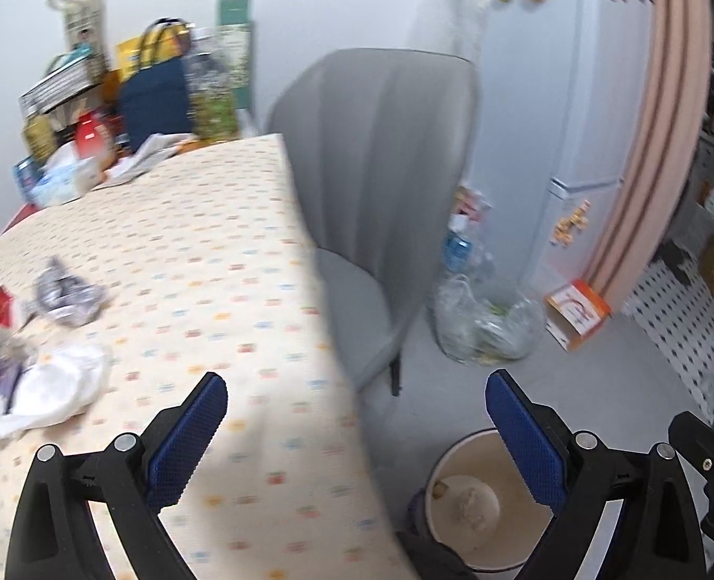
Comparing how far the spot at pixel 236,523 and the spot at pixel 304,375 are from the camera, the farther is the spot at pixel 304,375.
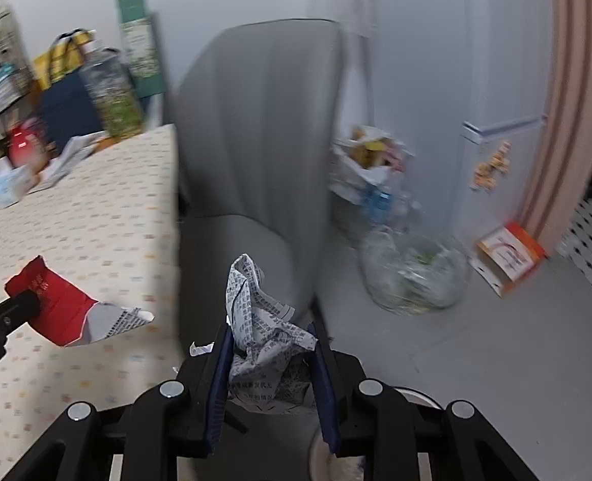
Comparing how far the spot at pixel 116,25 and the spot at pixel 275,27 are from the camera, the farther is the spot at pixel 116,25.
